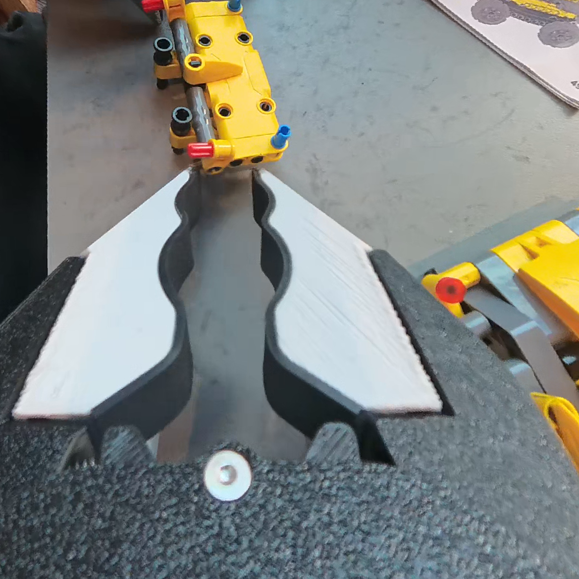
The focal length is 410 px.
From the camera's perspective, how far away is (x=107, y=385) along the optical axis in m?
0.067

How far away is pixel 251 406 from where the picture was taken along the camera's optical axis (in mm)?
153

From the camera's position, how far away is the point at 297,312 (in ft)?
0.275

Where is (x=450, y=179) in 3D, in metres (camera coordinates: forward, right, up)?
(0.166, 0.062, 0.046)

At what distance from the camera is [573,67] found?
6.81 inches

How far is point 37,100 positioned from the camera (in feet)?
0.765

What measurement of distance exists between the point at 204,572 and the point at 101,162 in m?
0.148

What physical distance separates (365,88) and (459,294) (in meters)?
0.094

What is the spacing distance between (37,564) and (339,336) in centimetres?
5.4

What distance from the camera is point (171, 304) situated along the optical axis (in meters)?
0.081

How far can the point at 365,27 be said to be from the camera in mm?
167

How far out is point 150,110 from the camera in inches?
6.12

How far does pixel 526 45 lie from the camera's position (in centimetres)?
17.2

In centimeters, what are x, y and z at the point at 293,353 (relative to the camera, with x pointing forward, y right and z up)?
(7.6, 0.0, -1.0)

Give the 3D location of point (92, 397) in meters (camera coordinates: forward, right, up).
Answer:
(0.065, -0.032, -0.017)

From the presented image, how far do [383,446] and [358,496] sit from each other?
0.012m
